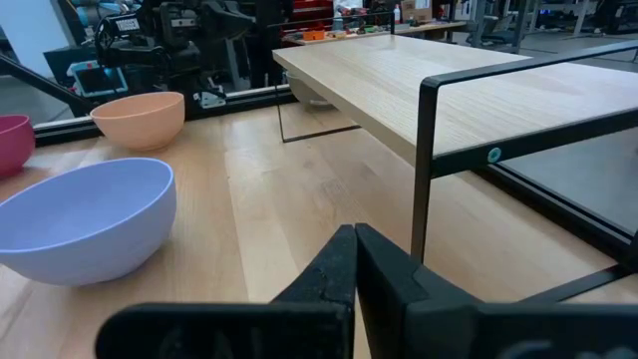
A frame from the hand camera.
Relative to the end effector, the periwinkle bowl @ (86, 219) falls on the left.
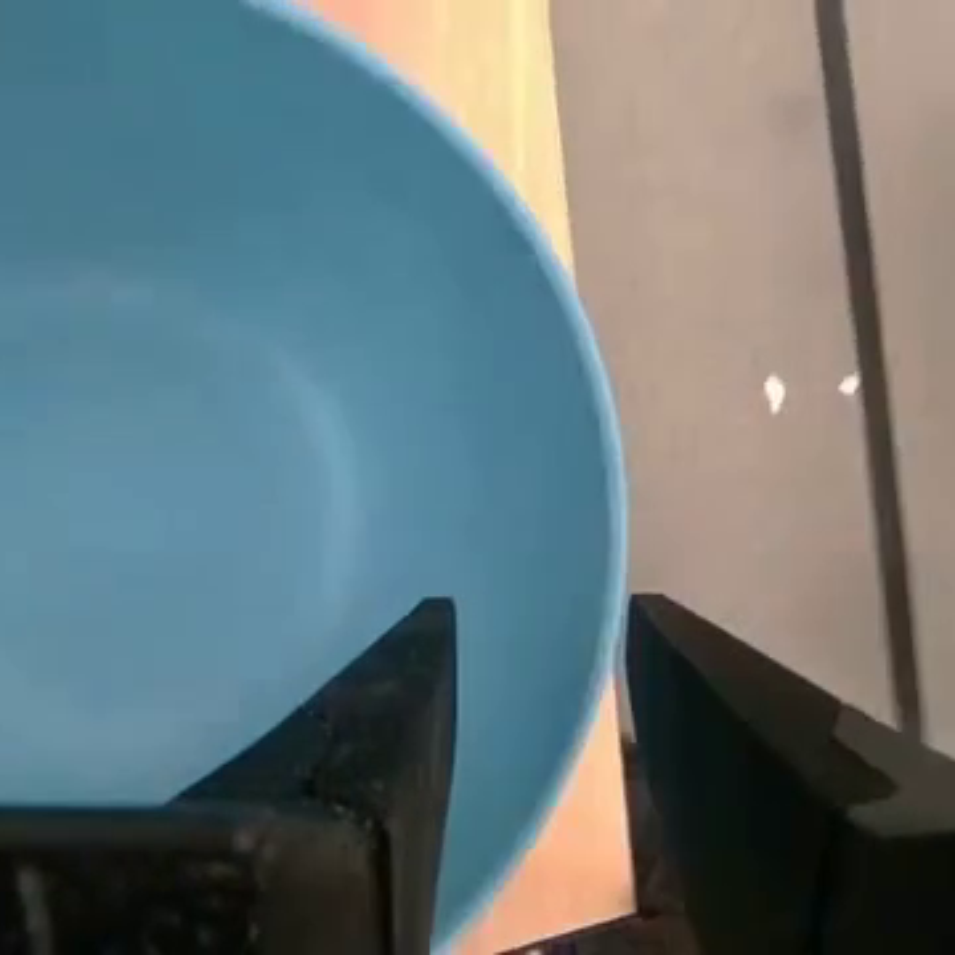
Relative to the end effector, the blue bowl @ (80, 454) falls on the left.
